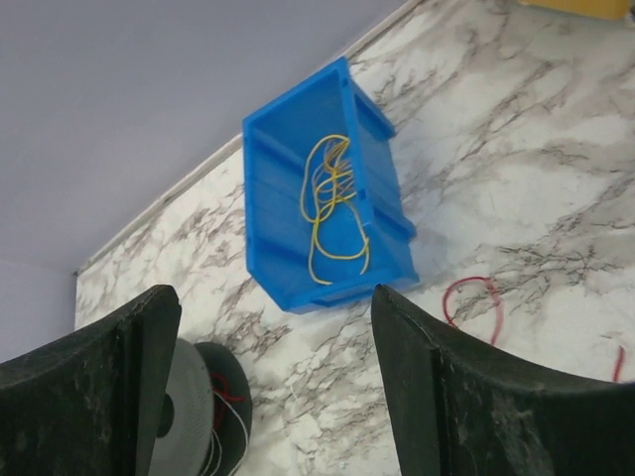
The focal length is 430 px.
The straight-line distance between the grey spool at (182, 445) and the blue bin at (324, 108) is 43.7 cm.
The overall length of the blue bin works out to 25.1 cm.
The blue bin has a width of 17.1 cm.
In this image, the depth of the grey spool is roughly 50.9 cm.
